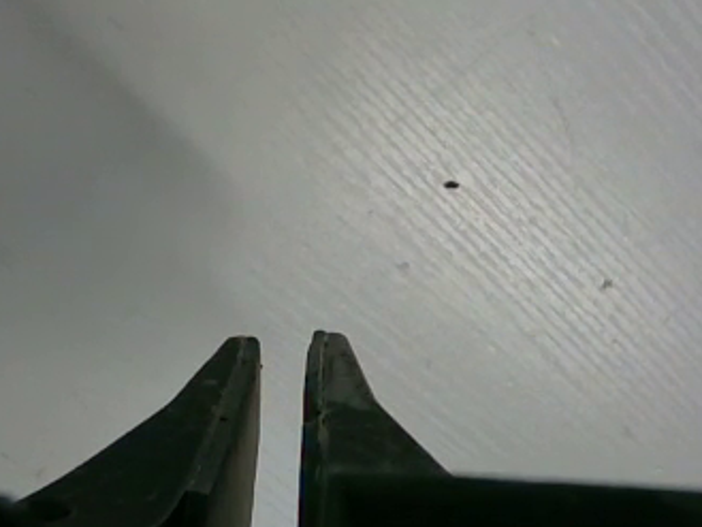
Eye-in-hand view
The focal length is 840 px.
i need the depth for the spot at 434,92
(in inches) Approx. 8 in
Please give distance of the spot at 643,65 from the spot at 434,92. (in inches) Approx. 2 in
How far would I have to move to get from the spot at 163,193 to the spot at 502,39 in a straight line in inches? Approx. 4 in
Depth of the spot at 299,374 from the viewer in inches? Approx. 9 in
